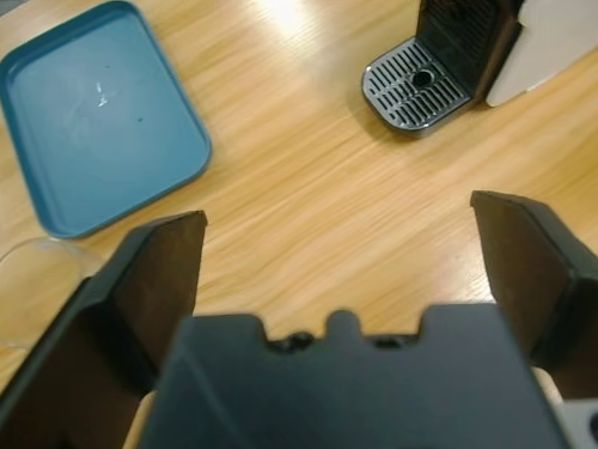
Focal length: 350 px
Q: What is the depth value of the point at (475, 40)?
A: 10.1in
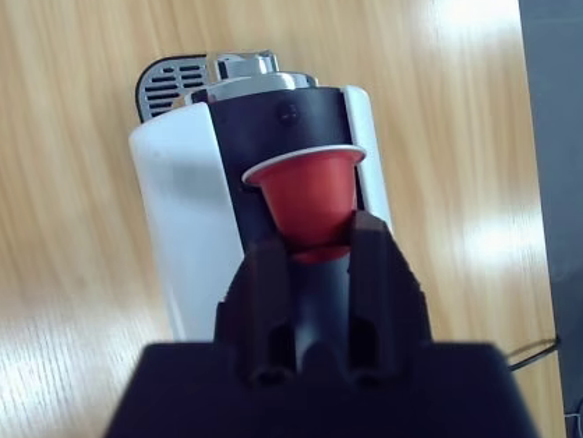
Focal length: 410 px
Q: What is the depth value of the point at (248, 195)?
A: 5.7in
